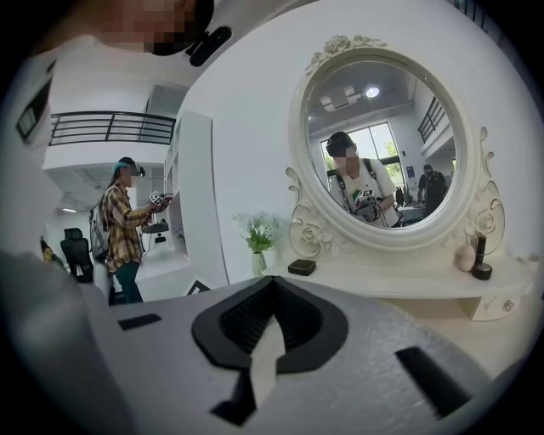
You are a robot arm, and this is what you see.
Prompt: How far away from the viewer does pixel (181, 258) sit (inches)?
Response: 34.4 in

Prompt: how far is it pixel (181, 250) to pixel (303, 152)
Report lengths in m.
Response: 1.412 m

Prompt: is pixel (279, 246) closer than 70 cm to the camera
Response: yes

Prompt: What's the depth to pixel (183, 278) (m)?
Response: 0.676 m

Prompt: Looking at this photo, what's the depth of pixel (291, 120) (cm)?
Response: 38.2 cm

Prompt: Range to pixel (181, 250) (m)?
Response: 1.132 m

